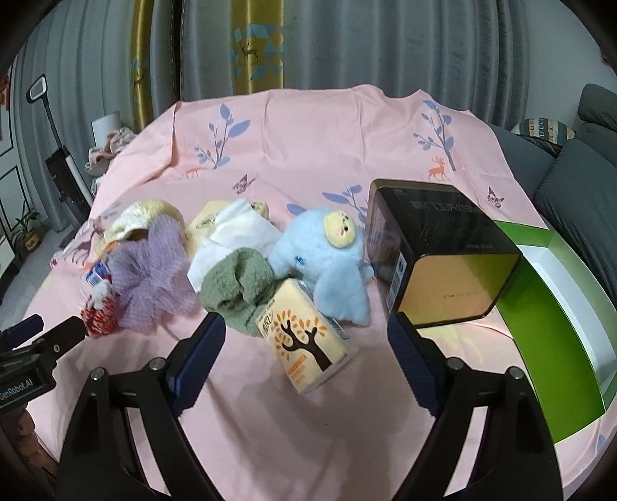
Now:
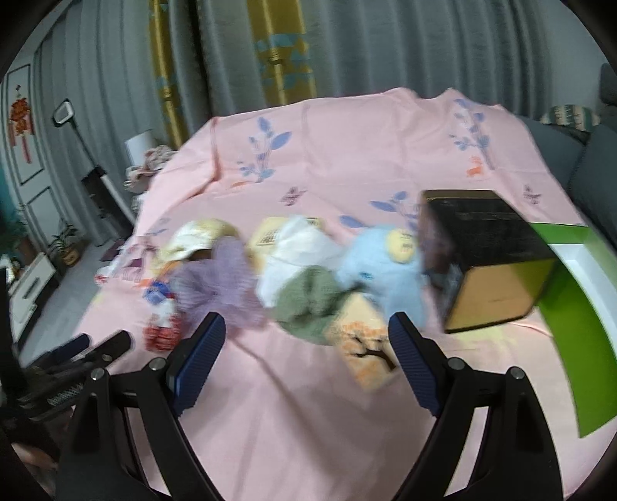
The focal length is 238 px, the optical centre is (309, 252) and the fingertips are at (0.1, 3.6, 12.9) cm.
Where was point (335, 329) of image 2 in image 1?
[268, 318]
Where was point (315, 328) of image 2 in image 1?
[246, 317]
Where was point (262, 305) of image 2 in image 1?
[194, 290]
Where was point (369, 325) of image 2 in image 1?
[301, 315]
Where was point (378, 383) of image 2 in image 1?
[312, 381]
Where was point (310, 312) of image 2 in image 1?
[241, 299]
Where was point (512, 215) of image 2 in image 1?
[472, 208]
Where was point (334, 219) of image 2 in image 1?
[280, 206]
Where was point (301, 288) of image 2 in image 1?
[231, 271]
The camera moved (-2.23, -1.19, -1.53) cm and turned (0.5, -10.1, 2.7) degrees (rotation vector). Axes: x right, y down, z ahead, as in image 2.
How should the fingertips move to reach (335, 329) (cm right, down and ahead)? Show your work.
Same point in image 1: (268, 318)
Lens distortion: too large to triangulate
Depth by eye ~ 19.7 cm
Right of the camera ~ 2.2 cm
Down from the camera ~ 6.6 cm
From the fingertips = (right, down, depth) - fingertips = (2.2, 6.6, 19.7) - (0.1, 3.6, 12.9) = (2.1, 3.0, 6.8) cm
Would closing now pinch that exact spot? no
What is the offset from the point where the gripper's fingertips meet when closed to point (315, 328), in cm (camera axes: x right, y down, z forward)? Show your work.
Same point in image 1: (246, 317)
Lens distortion: too large to triangulate
Depth by eye ~ 22.0 cm
Right of the camera ~ 0.5 cm
Down from the camera ~ 7.3 cm
From the fingertips = (right, down, depth) - fingertips = (0.5, 7.3, 22.0) - (0.1, 3.6, 12.9) = (0.4, 3.7, 9.1) cm
Would closing now pinch that exact spot? no
